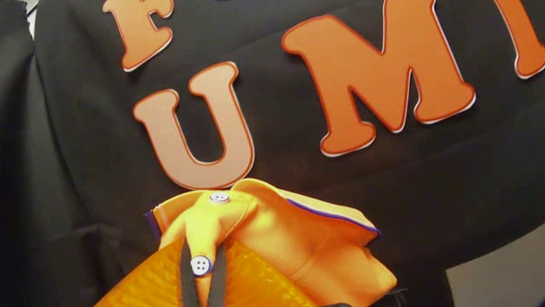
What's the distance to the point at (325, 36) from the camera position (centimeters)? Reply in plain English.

The depth is 57.2 cm.

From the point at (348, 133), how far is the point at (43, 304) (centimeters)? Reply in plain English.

Roughly 92.5 cm in a straight line.

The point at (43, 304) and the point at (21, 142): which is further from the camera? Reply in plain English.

The point at (21, 142) is farther.

